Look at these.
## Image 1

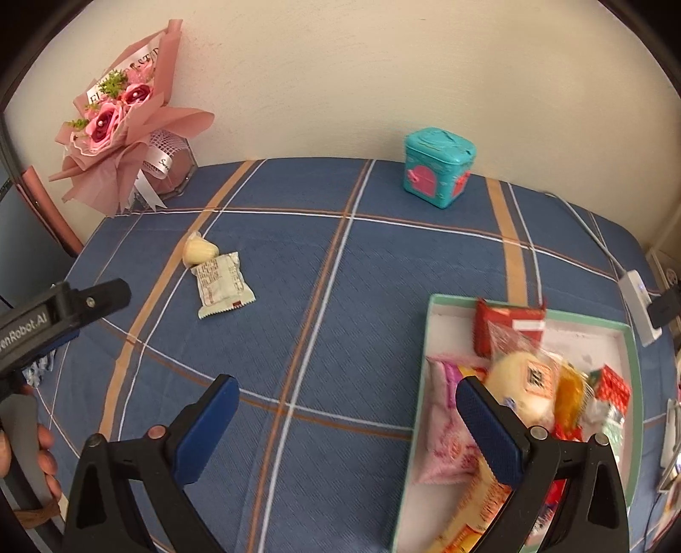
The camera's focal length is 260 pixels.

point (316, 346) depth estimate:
9.3 in
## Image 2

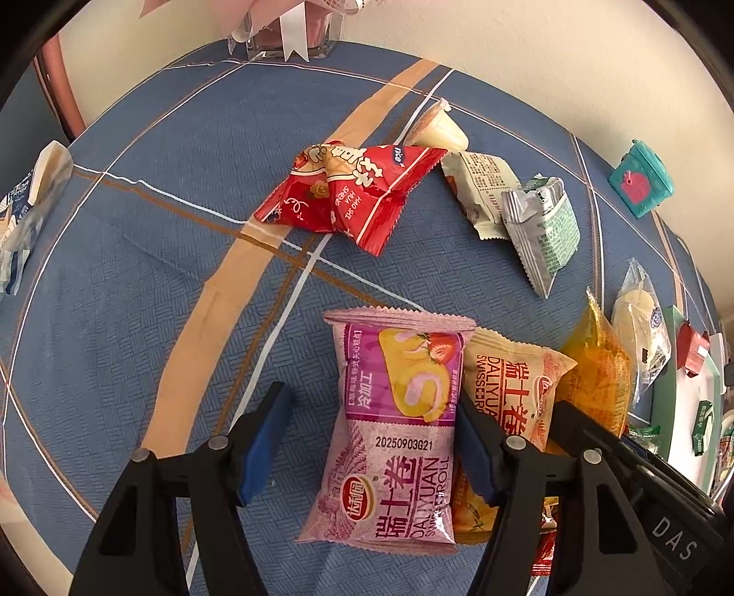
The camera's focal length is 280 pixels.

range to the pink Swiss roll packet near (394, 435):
3.3 in
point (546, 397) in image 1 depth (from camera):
4.9 in
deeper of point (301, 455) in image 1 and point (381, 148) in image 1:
point (381, 148) in image 1
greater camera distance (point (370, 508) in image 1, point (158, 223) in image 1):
point (158, 223) in image 1
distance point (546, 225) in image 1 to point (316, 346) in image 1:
14.4 in
